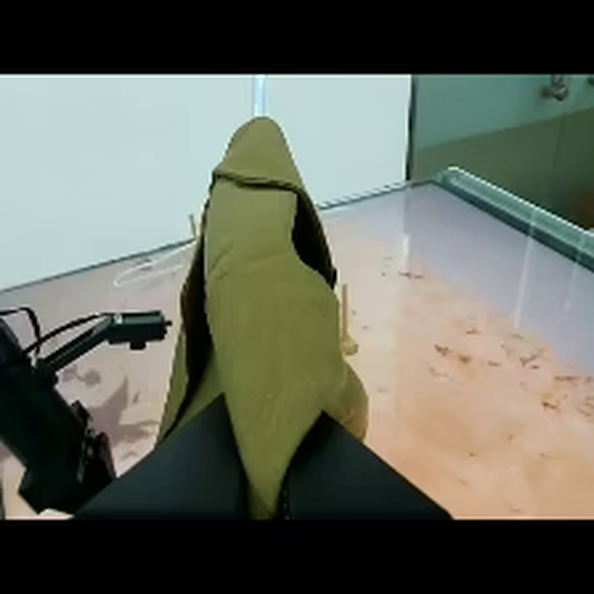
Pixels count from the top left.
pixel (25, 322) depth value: 97 centimeters
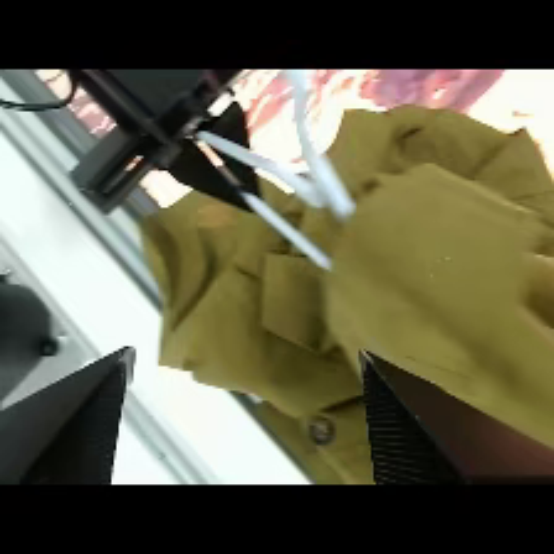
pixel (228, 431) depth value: 54 centimeters
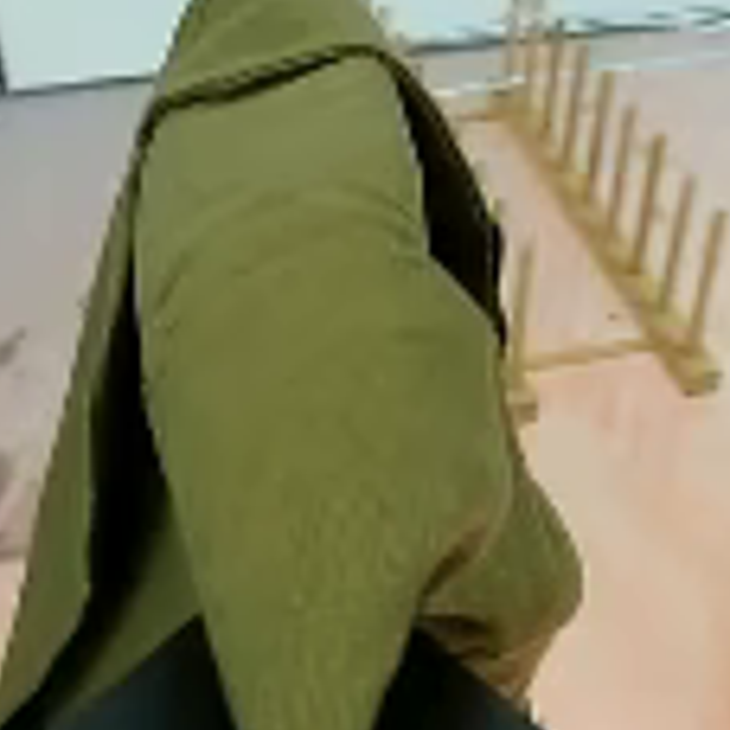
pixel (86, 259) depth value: 90 centimeters
